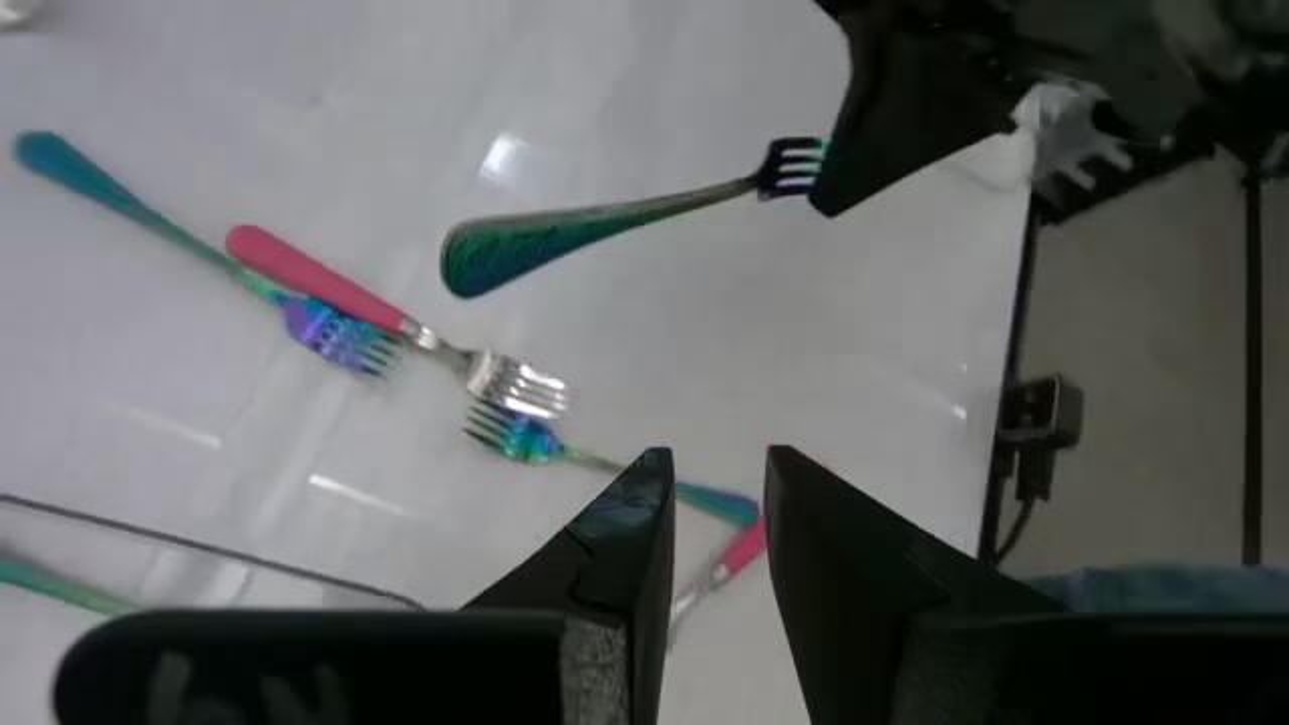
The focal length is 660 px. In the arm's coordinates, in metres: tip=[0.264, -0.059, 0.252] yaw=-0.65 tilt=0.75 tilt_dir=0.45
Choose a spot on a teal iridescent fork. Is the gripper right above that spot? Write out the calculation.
Teal iridescent fork: at (504, 429)
Where the gripper would land: (481, 542)
Gap right in the image ≈ 0.007 m
Gap up in the image ≈ 0.058 m
Image right, in the arm's axes = (cos(yaw), sin(yaw)) = (cos(-0.65), sin(-0.65)) = (0.796, -0.605)
Image up, in the arm's axes = (-sin(yaw), cos(yaw)) = (0.605, 0.796)
Move = gap right * image right + gap up * image up = 0.007 * (0.796, -0.605) + 0.058 * (0.605, 0.796) = (0.041, 0.042) m
Target = tip + move = (0.264, -0.059) + (0.041, 0.042) = (0.305, -0.017) m
Distance to move = sqrt(0.041^2 + 0.042^2) = 0.059 m
Lined up (within 0.02 m)? 0.059 >= 0.02, so no
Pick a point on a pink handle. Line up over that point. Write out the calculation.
Pink handle: at (252, 244)
Where the gripper would land: (481, 542)
Gap right in the image ≈ -0.124 m
Gap up in the image ≈ 0.142 m
Image right, in the arm's axes = (cos(yaw), sin(yaw)) = (cos(-0.65), sin(-0.65)) = (0.796, -0.605)
Image up, in the arm's axes = (-sin(yaw), cos(yaw)) = (0.605, 0.796)
Move = gap right * image right + gap up * image up = -0.124 * (0.796, -0.605) + 0.142 * (0.605, 0.796) = (-0.013, 0.188) m
Target = tip + move = (0.264, -0.059) + (-0.013, 0.188) = (0.251, 0.129) m
Distance to move = sqrt((-0.013)^2 + 0.188^2) = 0.188 m
Lined up before moving (within 0.02 m)? 0.188 >= 0.02, so no
